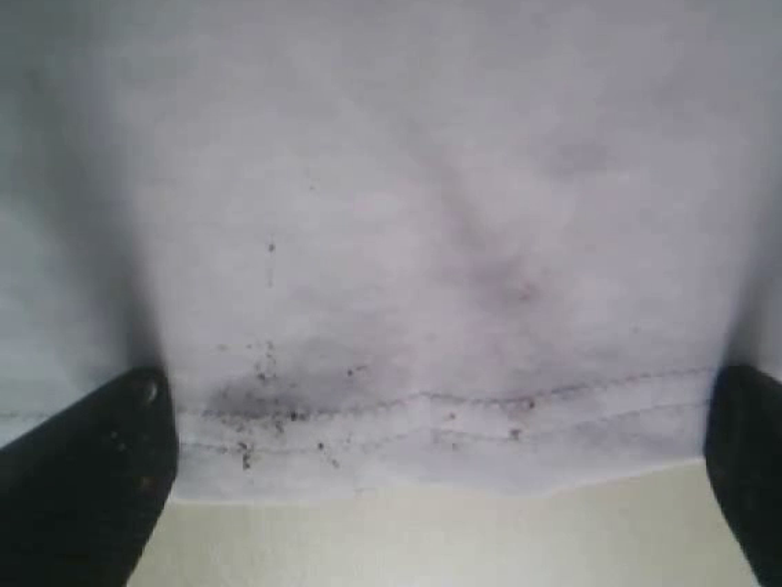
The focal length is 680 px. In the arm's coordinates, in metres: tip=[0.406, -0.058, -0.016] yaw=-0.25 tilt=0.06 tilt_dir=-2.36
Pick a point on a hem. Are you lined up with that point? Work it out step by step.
Hem: at (455, 415)
Going straight down, the gripper lands at: (448, 413)
Gap right in the image ≈ 0.001 m
Gap up in the image ≈ -0.001 m
Image right, in the arm's axes = (cos(yaw), sin(yaw)) = (cos(-0.25), sin(-0.25)) = (0.969, -0.247)
Image up, in the arm's axes = (-sin(yaw), cos(yaw)) = (0.247, 0.969)
Move = gap right · image right + gap up · image up = 0.001 · (0.969, -0.247) + (-0.001) · (0.247, 0.969) = (0.001, -0.001) m
Target = tip + move = (0.406, -0.058) + (0.001, -0.001) = (0.407, -0.059) m
Distance to move = √(0.001² + (-0.001)²) = 0.001 m
Lined up (within 0.02 m)? 0.001 < 0.02, so yes
